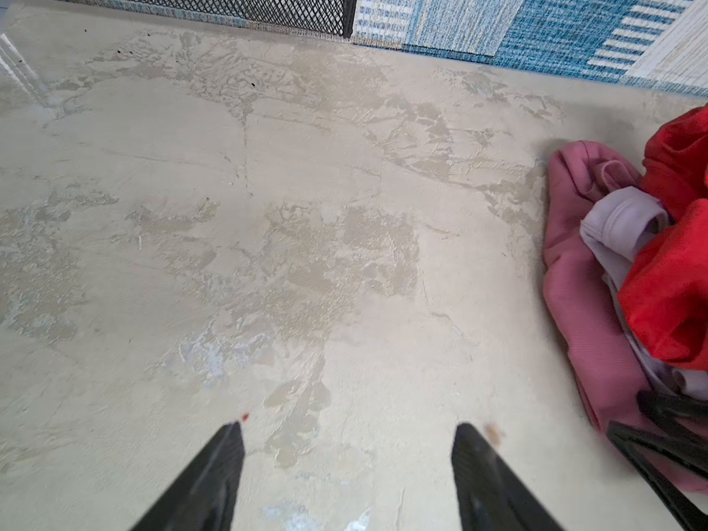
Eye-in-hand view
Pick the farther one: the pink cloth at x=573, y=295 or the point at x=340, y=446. pink cloth at x=573, y=295
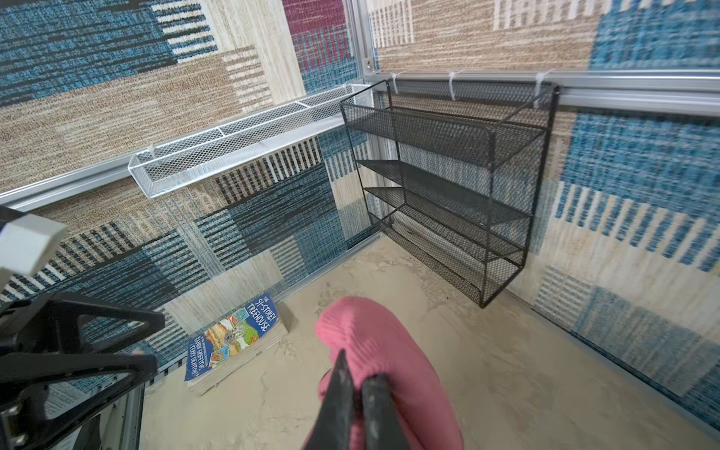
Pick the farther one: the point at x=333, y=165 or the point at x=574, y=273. point at x=333, y=165
